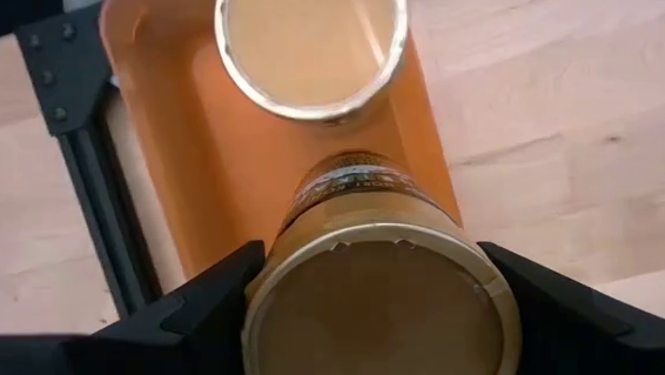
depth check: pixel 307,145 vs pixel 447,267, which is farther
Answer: Pixel 307,145
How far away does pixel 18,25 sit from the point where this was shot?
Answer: 23.4 centimetres
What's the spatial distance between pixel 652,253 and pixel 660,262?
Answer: 0.8 centimetres
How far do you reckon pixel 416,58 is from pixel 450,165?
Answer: 6.3 centimetres
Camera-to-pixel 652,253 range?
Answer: 21.7 centimetres
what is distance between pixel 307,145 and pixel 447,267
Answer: 16.0 centimetres
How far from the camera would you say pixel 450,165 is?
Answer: 22.1 centimetres
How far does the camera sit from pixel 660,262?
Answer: 21.8 centimetres
